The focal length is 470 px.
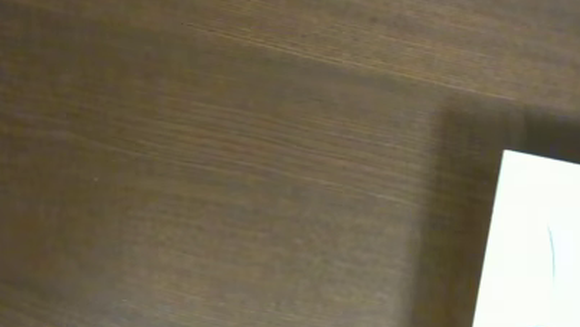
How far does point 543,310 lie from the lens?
366 millimetres

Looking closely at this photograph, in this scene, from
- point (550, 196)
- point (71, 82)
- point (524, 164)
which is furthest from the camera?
point (71, 82)

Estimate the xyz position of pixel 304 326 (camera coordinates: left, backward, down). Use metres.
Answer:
(-0.012, -0.369, 0.131)

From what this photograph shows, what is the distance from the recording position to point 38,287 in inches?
14.81

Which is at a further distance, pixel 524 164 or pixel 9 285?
pixel 9 285

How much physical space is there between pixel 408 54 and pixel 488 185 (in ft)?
0.416

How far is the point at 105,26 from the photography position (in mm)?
399

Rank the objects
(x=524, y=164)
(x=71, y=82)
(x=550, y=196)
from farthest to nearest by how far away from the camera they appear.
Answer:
(x=71, y=82) > (x=550, y=196) > (x=524, y=164)

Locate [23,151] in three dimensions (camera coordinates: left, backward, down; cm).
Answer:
(21.9, -38.8, -0.9)

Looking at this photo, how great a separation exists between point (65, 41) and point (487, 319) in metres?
0.416

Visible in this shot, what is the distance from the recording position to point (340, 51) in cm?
39.3

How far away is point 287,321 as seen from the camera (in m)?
0.370

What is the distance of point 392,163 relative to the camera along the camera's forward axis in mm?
382

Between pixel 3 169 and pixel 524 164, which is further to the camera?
pixel 3 169

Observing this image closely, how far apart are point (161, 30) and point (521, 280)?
360mm

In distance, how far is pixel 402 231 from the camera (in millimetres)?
376

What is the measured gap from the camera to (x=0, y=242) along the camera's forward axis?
38.0cm

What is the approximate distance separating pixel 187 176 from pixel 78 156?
92 millimetres

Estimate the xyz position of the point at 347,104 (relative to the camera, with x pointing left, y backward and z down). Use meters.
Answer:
(-0.048, -0.388, -0.048)

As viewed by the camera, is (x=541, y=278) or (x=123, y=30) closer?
(x=541, y=278)

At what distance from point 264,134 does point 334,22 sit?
11.1 cm

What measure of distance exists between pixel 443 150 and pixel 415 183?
0.036 meters

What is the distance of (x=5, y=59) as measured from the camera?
1.302ft
